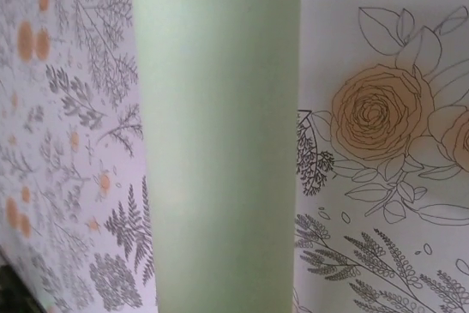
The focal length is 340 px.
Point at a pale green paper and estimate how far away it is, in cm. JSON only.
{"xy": [218, 57], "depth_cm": 5.1}
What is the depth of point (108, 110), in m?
0.261
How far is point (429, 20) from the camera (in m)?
0.125
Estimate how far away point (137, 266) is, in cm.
26.0
